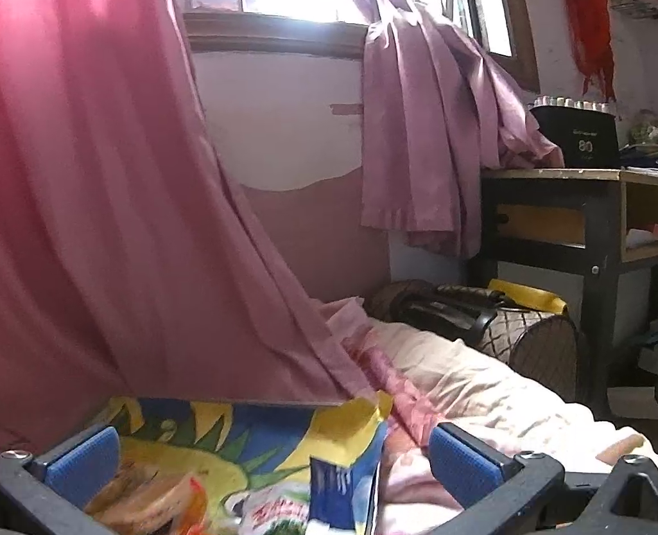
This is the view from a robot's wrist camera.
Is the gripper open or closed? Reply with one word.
Open
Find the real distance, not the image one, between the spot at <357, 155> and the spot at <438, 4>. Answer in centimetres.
49.2 cm
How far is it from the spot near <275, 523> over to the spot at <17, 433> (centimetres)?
42.7 cm
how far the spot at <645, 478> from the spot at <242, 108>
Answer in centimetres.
79.1 cm
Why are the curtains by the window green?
They're pink, not green.
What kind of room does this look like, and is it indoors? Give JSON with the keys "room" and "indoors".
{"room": "bedroom", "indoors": true}
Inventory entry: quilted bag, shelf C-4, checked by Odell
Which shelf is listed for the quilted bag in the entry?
Shelf C-4
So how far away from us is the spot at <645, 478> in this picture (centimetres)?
7.3 cm
